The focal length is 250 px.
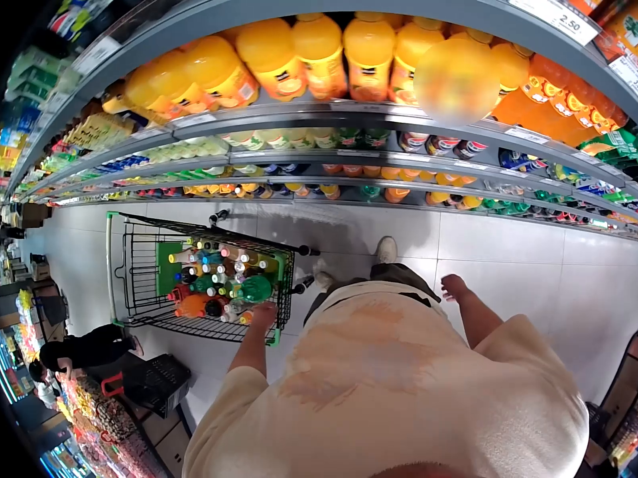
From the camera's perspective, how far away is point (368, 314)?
1.183 feet

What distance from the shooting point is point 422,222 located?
1422 millimetres

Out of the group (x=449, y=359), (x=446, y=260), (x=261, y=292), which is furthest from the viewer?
(x=446, y=260)

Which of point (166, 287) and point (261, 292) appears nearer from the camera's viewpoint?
point (261, 292)

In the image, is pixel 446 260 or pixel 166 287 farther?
pixel 446 260

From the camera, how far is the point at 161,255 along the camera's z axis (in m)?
0.975

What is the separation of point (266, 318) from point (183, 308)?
50.6cm

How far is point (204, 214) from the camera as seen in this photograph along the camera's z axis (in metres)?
1.554

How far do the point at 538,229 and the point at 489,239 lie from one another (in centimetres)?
43.9

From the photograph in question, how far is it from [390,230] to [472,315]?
97.6cm

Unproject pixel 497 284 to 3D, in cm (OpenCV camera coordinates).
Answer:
(114.8, 30.0, 125.9)

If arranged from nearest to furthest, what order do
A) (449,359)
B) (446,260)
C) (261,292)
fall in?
1. (449,359)
2. (261,292)
3. (446,260)

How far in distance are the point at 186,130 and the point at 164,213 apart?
1537 millimetres

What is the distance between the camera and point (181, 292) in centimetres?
100.1

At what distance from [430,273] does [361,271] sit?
0.442m

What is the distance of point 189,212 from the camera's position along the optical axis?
1.628 m

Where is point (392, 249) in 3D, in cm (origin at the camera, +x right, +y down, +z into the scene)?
(42.8, 6.4, 138.7)

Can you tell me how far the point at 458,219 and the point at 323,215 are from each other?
84.2 cm

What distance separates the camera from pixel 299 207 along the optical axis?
1.490 metres

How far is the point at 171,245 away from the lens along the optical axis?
40.73 inches

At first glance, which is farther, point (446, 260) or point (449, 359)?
point (446, 260)

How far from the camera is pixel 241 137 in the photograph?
600 millimetres

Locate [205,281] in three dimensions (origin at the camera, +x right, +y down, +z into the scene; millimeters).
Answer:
(-534, 194, 1048)
